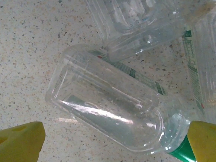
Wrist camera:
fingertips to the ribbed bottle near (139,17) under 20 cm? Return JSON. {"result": true}
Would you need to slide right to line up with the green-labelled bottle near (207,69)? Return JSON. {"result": true}
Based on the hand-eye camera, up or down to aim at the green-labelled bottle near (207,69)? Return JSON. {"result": "up"}
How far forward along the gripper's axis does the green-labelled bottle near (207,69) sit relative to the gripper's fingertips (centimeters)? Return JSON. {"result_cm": 6.2}
